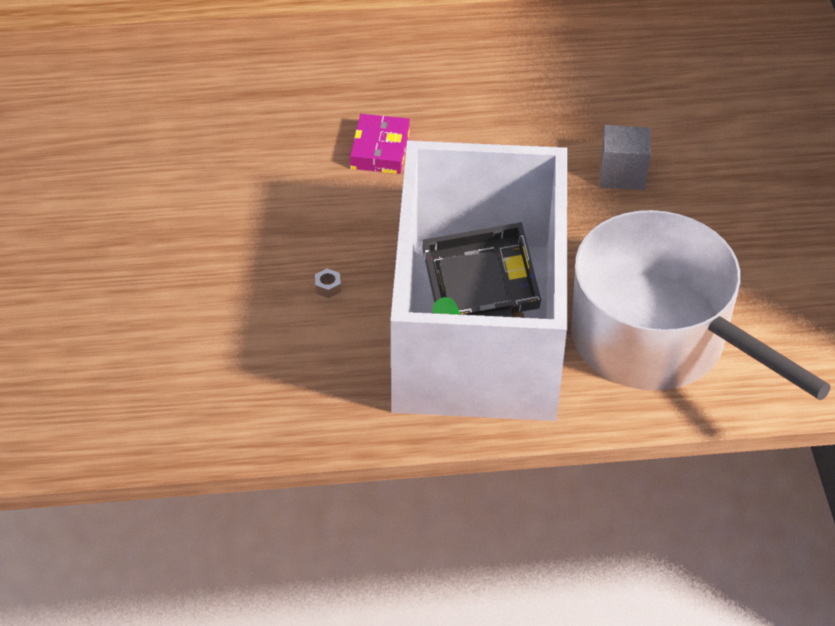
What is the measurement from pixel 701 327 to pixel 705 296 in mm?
178

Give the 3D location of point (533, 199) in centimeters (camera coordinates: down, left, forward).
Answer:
(-14.5, -14.9, 219.4)

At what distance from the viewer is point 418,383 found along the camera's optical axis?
2.03 metres

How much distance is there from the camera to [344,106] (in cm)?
244.3

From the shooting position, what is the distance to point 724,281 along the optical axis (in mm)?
2137

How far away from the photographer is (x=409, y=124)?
239.6 cm

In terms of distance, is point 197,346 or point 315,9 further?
point 315,9

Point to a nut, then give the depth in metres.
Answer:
(325,278), 2.214 metres

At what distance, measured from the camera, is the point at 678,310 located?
2186mm

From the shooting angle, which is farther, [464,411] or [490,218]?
[490,218]

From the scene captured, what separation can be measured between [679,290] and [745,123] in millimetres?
348

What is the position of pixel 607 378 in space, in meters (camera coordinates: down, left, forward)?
(0.081, -0.235, 2.117)

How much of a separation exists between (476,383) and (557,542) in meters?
0.79

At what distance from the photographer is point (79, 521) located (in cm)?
277.1

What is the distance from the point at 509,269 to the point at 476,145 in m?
0.16

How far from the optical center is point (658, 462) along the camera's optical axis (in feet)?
9.37

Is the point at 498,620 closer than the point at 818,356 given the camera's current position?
No

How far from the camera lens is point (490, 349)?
197.9cm
